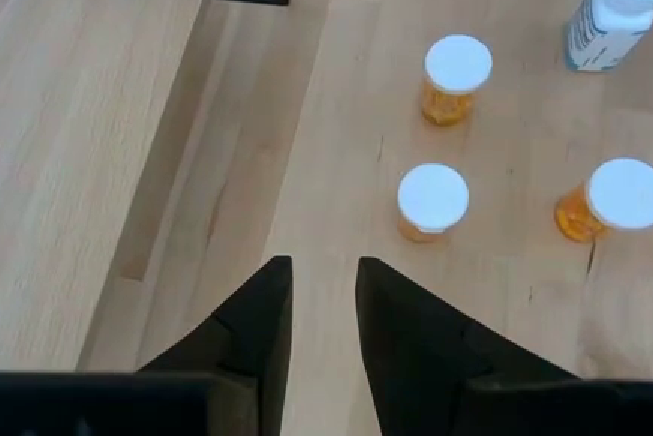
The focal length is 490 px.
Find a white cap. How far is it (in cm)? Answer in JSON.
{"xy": [432, 194], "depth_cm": 32.1}
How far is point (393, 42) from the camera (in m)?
0.43
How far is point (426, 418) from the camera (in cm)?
6.7
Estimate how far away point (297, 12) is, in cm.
45.7
